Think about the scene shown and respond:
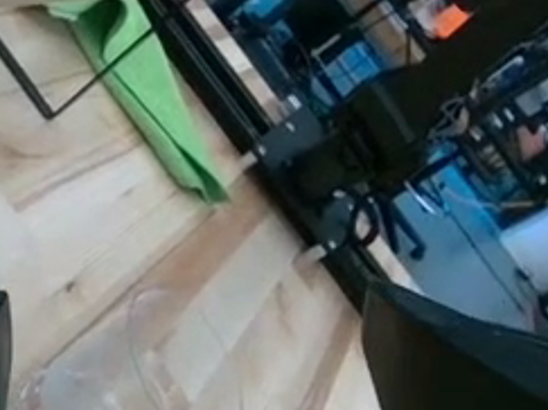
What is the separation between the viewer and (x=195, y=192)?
1.965ft

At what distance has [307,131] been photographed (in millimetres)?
817

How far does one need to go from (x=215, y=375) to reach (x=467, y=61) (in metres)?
0.30

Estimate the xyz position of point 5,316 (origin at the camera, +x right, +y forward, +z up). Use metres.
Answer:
(-0.037, 0.097, -0.016)

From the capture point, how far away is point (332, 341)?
660 mm

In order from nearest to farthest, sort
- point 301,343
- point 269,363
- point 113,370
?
point 113,370 < point 269,363 < point 301,343

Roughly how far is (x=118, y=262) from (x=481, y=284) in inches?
179.96

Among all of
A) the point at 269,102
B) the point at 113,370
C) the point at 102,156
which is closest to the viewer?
the point at 113,370

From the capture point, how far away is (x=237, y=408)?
0.49 metres

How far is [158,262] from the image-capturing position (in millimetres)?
502

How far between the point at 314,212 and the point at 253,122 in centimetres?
11.0

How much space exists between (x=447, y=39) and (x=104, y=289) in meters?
0.34

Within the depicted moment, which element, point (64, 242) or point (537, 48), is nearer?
point (64, 242)

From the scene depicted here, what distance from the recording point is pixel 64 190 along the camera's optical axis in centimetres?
45.5

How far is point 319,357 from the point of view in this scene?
62.4 centimetres

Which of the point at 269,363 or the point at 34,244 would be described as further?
the point at 269,363

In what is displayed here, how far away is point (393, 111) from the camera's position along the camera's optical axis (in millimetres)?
649

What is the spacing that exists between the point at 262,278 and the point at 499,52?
0.24 m

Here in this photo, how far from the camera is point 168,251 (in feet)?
1.70

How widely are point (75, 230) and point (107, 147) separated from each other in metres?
0.10

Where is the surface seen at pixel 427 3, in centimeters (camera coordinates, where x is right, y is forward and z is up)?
(43.1, 226.0, 59.0)

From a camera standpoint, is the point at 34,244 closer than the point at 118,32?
Yes

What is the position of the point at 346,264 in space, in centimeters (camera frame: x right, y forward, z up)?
(6.4, 73.2, -5.7)
